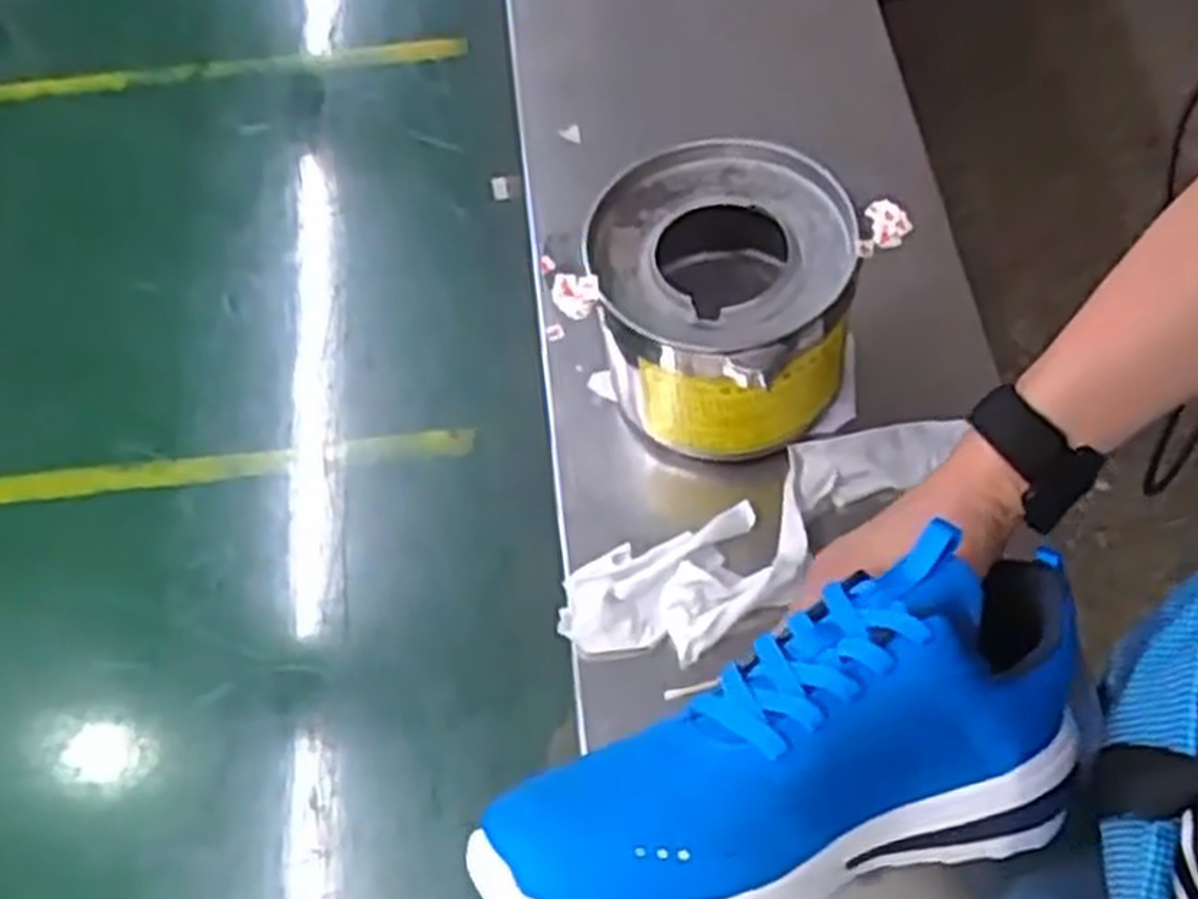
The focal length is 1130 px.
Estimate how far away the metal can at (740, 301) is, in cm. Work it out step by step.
Edge pixels: (721, 139), (721, 463)
Real size ≈ 18.1 cm
Size in the image = 463 - 139 = 324 px
Depth = focal length · real size / size in the image = 1130 · 18.1 / 324 = 63.1 cm
